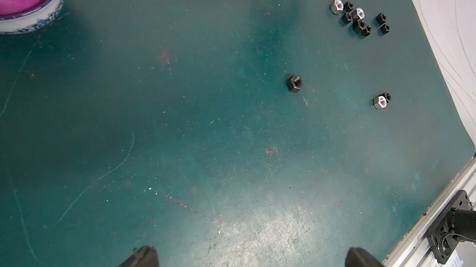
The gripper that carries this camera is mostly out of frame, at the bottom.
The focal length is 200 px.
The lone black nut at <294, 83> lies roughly 28.4 cm from the fingertips.
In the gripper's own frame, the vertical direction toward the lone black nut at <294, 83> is up.
